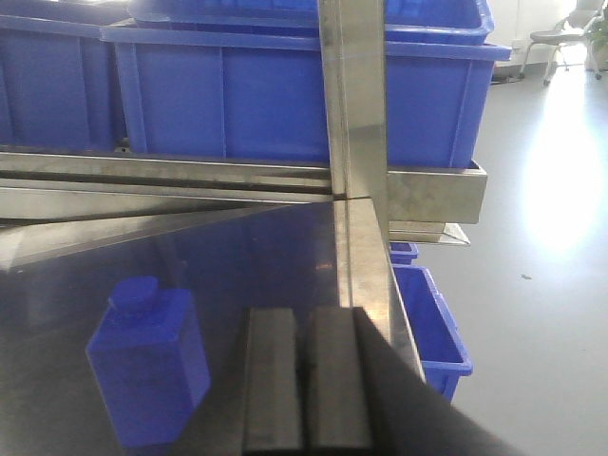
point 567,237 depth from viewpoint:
1871mm
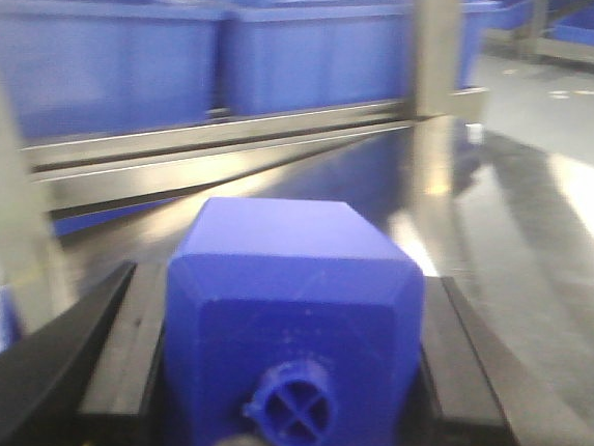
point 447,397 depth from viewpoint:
81mm
